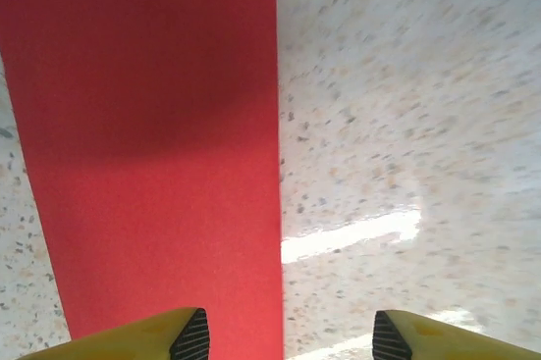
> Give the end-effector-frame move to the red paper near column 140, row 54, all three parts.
left: 5.3 cm, then up: 5.4 cm, then forward: 7.2 cm
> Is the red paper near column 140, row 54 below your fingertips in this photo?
no
